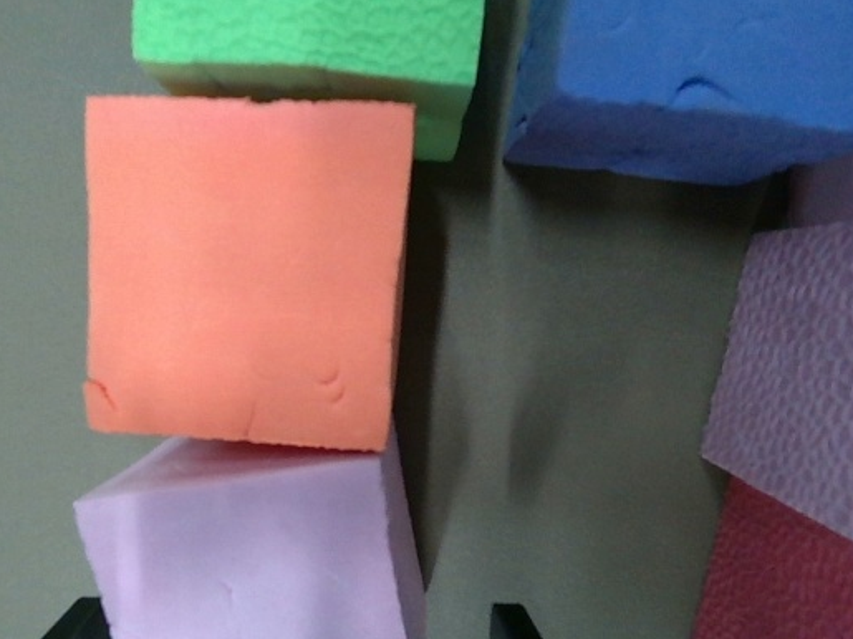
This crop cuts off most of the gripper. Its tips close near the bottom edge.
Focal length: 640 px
Left/right offset of the orange block at pixel 247,221 with respect to the end effector?

0.7 cm left

Do you need to move left to be aligned with the green block at pixel 406,47?
Options: Yes | No

No

How far do I shift left or right to line up with the end pink block at pixel 789,416?
Options: 10.6 cm left | 10.6 cm right

10.6 cm right

State the gripper-frame displacement from the fingertips to the purple block at pixel 828,192.
Options: 11.6 cm left, then 10.8 cm up, then 1.7 cm back | 11.6 cm right, then 10.8 cm up, then 1.7 cm back | 11.6 cm right, then 10.8 cm down, then 1.7 cm back | 11.6 cm left, then 10.8 cm down, then 1.7 cm back

11.6 cm right, then 10.8 cm up, then 1.7 cm back

